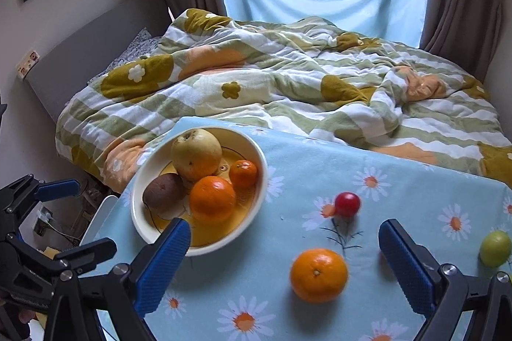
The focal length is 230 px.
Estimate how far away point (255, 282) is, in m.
0.225
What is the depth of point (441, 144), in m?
0.529
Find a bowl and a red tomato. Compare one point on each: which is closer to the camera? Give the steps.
Bowl: pixel (232, 140), depth ~ 33.0 cm
Red tomato: pixel (348, 202), depth ~ 25.6 cm
Comparison: 25.6 < 33.0
Answer: red tomato
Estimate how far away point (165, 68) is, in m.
0.746
